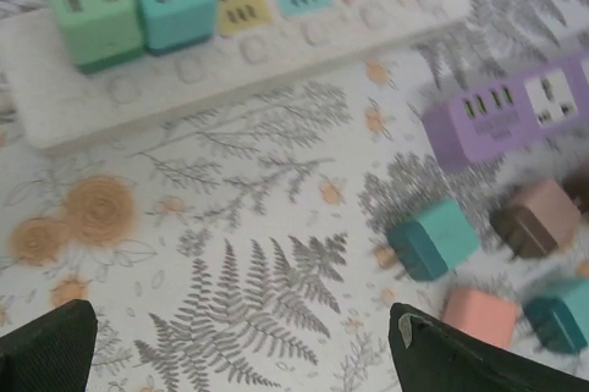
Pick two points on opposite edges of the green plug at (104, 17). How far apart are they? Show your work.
Actual size ~ 3.9 cm
Edge pixels: (61, 33), (136, 6)
Size in the image = sqrt((136 - 61)**2 + (33 - 6)**2) = 80 px
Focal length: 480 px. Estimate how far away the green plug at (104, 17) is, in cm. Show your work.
Distance from the camera = focal length * actual size / size in the image = 480 * 3.9 / 80 = 23.4 cm
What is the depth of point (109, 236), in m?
0.302
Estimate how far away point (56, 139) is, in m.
0.271
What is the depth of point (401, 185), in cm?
33.8
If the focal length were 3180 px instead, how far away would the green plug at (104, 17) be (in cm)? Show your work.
Distance from the camera = focal length * actual size / size in the image = 3180 * 3.9 / 80 = 155.0 cm
